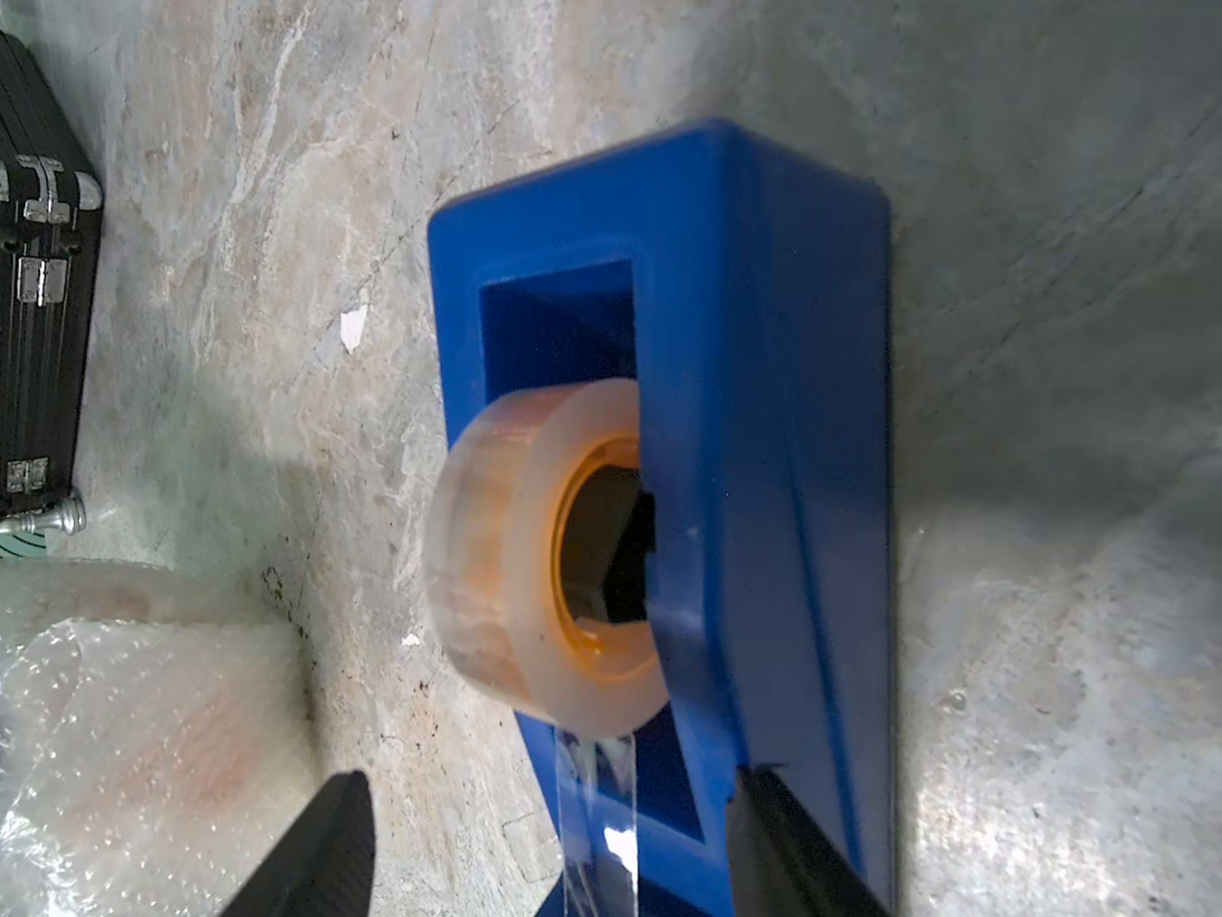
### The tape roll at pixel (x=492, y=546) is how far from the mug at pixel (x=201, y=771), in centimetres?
Approx. 21.9 centimetres.

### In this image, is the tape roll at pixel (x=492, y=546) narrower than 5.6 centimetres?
Yes.

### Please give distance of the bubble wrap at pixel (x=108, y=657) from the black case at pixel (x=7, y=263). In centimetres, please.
Approx. 31.0 centimetres.

